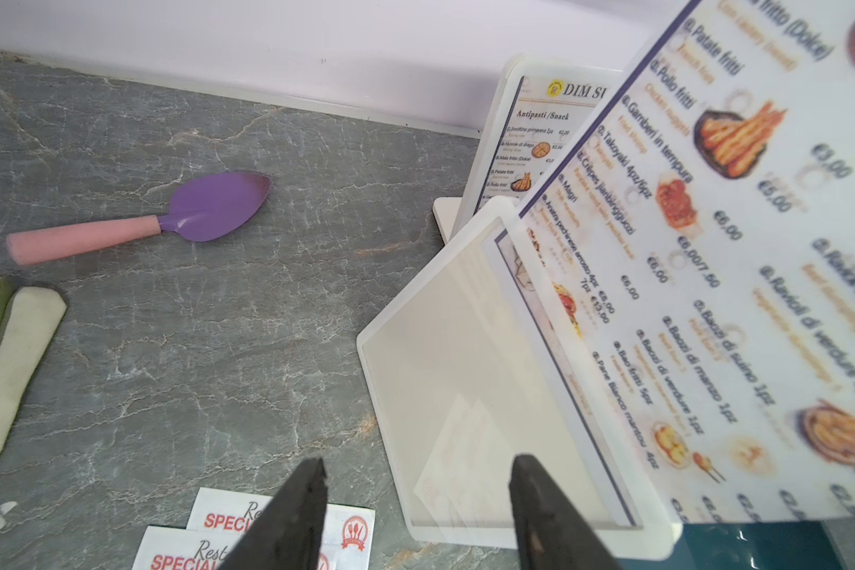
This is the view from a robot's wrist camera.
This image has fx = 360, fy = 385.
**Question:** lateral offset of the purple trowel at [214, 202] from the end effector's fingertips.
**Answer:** Left 20.7 centimetres

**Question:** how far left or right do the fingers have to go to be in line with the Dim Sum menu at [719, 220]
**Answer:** Right 10.7 centimetres

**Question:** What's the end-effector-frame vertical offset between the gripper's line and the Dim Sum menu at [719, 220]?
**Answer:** Up 4.8 centimetres

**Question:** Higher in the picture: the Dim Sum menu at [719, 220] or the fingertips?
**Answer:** The Dim Sum menu at [719, 220]

